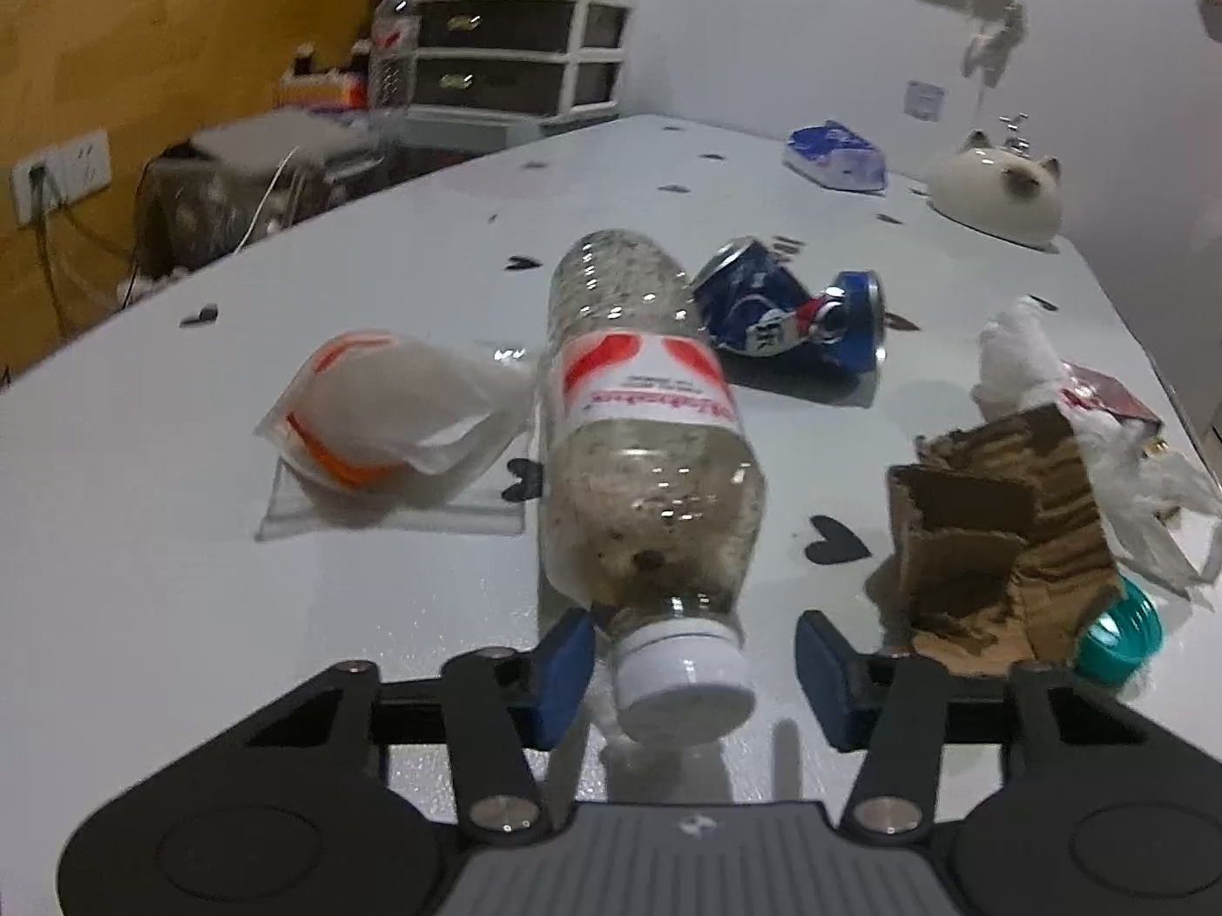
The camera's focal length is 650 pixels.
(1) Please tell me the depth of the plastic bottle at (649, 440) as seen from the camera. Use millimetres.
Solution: 170
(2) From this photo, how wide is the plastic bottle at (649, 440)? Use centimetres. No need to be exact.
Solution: 6
